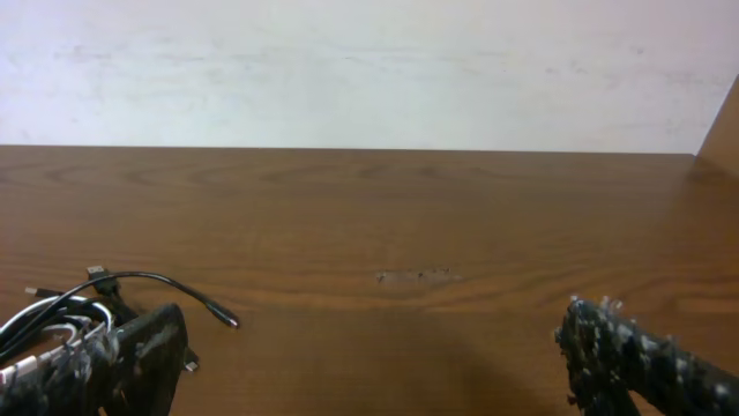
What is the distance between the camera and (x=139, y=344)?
0.076m

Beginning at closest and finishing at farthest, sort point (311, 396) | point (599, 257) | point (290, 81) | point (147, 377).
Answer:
1. point (147, 377)
2. point (311, 396)
3. point (599, 257)
4. point (290, 81)

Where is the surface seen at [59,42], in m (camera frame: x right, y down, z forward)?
(-0.436, -0.233, 0.527)

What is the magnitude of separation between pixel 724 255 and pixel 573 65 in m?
0.305

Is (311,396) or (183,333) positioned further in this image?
(311,396)

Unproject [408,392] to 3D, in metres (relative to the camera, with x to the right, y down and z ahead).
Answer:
(0.029, 0.129, 0.258)

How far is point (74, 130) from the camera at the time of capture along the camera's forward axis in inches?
23.43

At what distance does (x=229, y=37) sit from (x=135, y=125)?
0.709 feet

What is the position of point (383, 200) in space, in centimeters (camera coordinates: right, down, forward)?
(2.3, -0.7, 47.7)

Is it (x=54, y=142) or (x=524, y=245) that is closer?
(x=524, y=245)

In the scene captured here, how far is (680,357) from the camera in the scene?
0.217 ft

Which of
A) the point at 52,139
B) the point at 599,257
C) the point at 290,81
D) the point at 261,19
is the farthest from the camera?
the point at 52,139

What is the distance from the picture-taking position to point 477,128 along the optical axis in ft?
1.929

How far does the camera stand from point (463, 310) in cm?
32.3

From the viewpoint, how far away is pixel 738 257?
39.0 cm

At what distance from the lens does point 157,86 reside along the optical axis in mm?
557

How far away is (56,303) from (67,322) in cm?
1.7

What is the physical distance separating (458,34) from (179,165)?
0.443 meters

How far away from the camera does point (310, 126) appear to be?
58.7 cm

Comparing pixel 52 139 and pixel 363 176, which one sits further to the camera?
pixel 52 139

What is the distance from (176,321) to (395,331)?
23.6 cm

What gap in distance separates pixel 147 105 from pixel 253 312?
42.8 centimetres

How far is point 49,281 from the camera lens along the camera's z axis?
0.345 metres
